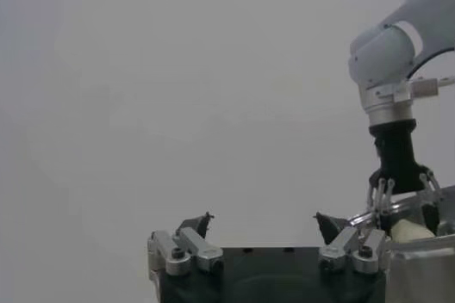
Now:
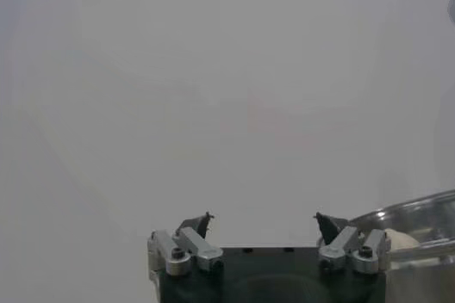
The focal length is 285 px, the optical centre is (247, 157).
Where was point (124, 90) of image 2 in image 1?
[141, 86]
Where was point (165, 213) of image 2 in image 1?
[181, 205]
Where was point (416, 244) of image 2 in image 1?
[431, 234]
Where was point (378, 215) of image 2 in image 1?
[393, 207]
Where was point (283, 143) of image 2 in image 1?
[296, 136]
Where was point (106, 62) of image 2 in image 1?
[123, 58]
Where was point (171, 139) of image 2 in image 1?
[186, 133]
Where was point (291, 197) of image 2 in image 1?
[305, 189]
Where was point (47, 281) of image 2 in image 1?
[73, 269]
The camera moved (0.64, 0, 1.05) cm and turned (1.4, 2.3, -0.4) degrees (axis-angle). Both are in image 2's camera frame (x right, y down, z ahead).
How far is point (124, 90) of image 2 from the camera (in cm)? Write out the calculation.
In image 1: (141, 86)
Lens distortion: small
Without the rotation = (141, 86) rotated by (-1.4, -2.3, 0.4) degrees = (129, 92)
Shift in x = 129 - 124 = 5 px, too small to triangulate
Depth ≈ 61.0 cm
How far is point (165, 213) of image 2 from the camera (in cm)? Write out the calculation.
In image 1: (181, 205)
Lens distortion: small
Without the rotation = (181, 205) rotated by (-1.4, -2.3, 0.4) degrees = (168, 212)
Shift in x = 168 - 165 = 3 px, too small to triangulate
Depth ≈ 59.4 cm
